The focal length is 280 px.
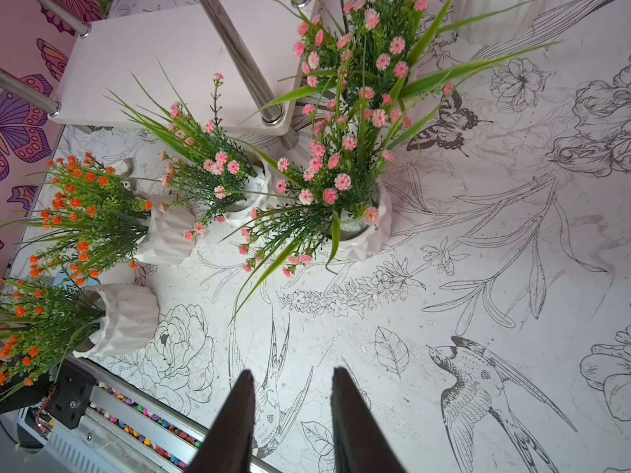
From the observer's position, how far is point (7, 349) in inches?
10.43

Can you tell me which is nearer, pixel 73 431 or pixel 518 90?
pixel 518 90

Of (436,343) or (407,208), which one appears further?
(407,208)

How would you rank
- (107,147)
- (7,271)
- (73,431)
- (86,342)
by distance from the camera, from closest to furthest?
(86,342) → (73,431) → (107,147) → (7,271)

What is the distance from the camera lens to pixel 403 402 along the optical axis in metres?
0.303

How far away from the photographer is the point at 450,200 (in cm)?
32.9

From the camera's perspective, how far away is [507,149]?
0.324 meters

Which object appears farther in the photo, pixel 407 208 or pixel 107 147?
pixel 107 147

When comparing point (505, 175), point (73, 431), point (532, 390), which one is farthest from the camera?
point (73, 431)

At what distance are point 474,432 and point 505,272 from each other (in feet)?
0.481

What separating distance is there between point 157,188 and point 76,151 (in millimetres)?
258

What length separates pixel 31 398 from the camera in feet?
1.272

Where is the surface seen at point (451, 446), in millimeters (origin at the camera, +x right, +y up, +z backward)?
(128, -187, -286)

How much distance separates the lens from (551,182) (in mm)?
307

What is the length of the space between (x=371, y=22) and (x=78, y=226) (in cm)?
32.1

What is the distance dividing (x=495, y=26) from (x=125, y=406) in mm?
662

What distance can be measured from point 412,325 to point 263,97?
0.925 feet

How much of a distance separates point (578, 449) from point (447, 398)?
100mm

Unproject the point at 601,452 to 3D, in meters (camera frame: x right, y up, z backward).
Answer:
(0.236, -0.168, -0.261)

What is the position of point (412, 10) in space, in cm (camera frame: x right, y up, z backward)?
(7.5, 16.6, -22.2)

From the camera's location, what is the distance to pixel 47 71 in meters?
0.584

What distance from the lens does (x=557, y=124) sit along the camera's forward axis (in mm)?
316

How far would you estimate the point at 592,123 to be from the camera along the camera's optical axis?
0.308 metres
